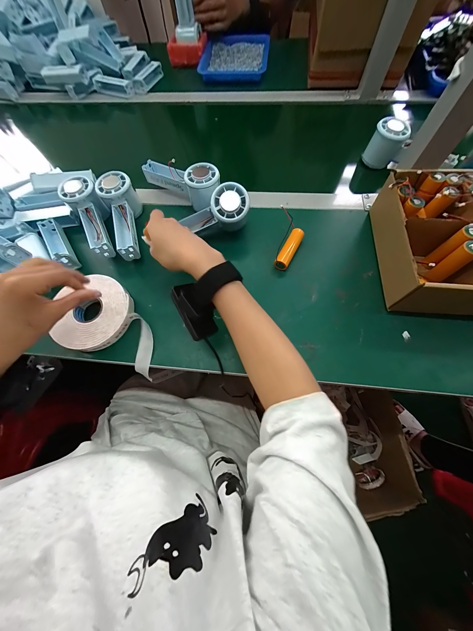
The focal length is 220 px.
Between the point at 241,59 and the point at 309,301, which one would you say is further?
the point at 241,59

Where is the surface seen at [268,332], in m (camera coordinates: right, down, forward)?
(0.035, 0.019, 0.240)

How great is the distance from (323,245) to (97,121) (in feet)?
2.484

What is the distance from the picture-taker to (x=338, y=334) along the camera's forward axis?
30.7cm

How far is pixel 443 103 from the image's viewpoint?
0.870 feet

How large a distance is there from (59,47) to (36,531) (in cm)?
97.4

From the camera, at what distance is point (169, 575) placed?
12.3cm

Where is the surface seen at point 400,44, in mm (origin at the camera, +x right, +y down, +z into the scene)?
(325, -539, 434)

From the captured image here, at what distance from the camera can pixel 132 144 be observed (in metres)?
0.733

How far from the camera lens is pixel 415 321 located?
0.309 m

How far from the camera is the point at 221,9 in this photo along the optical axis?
1.871ft

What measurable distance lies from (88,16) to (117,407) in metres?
1.080

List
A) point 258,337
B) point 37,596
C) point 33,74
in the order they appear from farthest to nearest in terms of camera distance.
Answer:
point 33,74 > point 258,337 > point 37,596

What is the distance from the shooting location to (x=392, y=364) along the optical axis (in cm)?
28.9

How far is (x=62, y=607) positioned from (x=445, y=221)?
1.614 feet

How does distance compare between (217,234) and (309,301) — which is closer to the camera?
(309,301)

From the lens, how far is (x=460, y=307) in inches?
11.48

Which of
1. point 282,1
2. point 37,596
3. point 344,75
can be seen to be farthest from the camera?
point 282,1

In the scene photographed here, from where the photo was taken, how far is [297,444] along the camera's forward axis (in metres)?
0.175

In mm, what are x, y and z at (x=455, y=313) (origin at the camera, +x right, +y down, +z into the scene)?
(308, -3, 307)

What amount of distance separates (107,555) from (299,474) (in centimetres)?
14.5

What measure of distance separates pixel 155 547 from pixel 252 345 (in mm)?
169

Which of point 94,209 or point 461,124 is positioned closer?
point 461,124
